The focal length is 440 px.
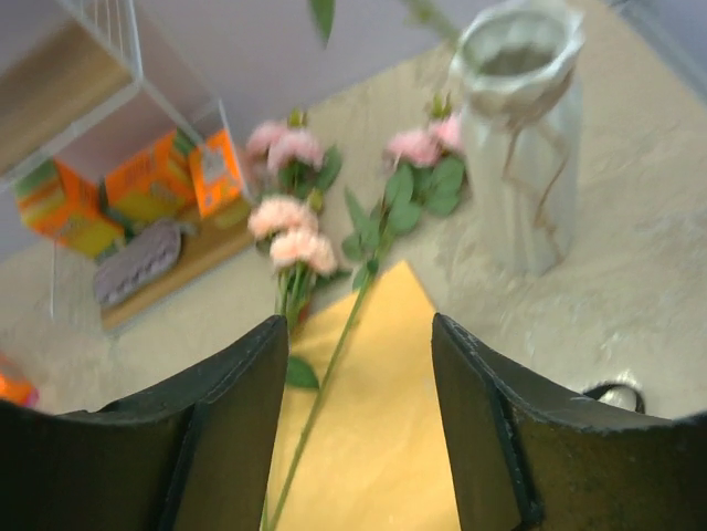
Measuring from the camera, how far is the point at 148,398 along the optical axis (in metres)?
0.08

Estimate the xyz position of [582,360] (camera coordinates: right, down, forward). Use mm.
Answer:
(194, 77, 380)

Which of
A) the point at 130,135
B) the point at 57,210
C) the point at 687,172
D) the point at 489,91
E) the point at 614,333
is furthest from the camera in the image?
the point at 130,135

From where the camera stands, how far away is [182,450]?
0.06 m

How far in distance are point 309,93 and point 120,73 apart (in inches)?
12.38

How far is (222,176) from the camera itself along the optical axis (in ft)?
1.85

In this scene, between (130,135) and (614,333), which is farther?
(130,135)

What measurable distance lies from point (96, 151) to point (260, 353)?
26.12 inches

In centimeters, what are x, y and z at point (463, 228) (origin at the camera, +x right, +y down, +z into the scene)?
(11.1, -4.8, 47.7)

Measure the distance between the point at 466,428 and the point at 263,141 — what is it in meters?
0.55

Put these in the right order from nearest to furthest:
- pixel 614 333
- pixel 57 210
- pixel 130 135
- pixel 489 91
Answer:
pixel 489 91, pixel 614 333, pixel 57 210, pixel 130 135

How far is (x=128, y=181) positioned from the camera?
59.3cm

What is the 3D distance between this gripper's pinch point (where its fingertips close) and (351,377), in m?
0.31

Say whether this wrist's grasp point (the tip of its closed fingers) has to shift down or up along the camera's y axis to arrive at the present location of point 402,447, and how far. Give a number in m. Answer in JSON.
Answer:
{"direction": "down", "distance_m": 0.145}

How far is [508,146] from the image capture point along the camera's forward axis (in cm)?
26.9

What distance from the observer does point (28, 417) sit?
0.04 m

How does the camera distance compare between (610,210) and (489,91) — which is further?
(610,210)

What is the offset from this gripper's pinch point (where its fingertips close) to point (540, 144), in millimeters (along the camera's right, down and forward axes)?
(111, -96, 116)

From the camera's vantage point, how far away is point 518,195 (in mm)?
307

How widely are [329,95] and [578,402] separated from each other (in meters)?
0.65

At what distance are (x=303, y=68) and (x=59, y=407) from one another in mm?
574

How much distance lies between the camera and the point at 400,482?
39.0cm

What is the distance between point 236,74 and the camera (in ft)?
1.96

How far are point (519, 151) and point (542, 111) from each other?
0.03 meters

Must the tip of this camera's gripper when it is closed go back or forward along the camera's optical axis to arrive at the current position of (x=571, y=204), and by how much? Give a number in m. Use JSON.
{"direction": "forward", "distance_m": 0.187}

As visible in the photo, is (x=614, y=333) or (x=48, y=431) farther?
(x=614, y=333)

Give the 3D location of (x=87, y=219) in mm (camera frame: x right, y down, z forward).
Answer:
(-374, -72, 587)
